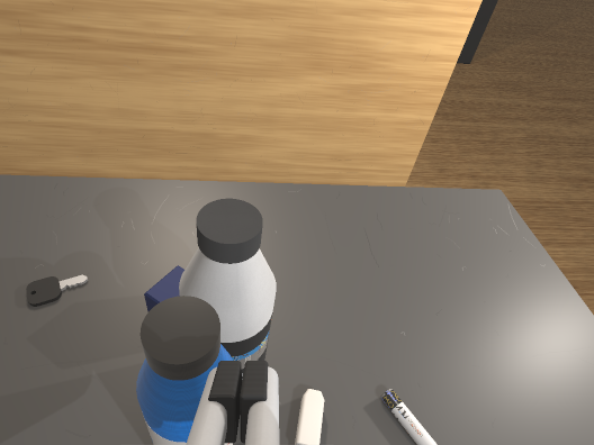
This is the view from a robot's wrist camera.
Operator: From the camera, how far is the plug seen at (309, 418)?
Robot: Approx. 26.0 cm.
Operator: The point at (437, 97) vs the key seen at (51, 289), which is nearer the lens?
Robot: The key seen at (51, 289).
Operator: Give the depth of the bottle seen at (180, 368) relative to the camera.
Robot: Approx. 14.1 cm.
